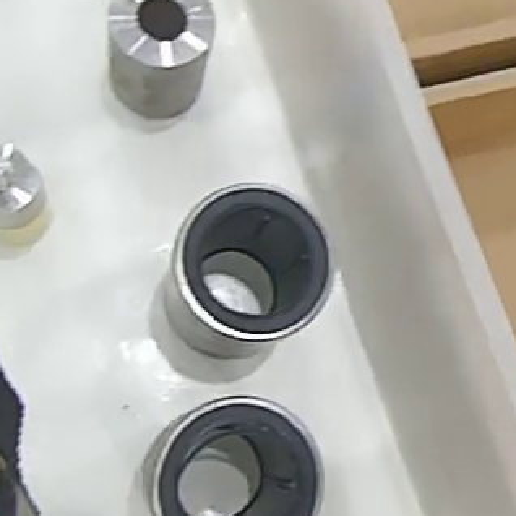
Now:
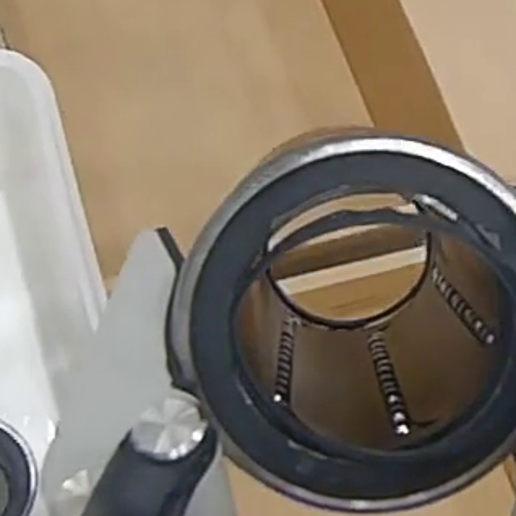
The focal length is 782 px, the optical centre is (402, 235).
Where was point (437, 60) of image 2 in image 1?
out of view
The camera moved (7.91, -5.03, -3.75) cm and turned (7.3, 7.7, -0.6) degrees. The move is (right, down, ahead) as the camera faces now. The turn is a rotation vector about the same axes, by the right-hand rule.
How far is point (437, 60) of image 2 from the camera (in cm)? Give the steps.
Same point in image 1: out of view, so can't triangulate
Depth: about 45.5 cm
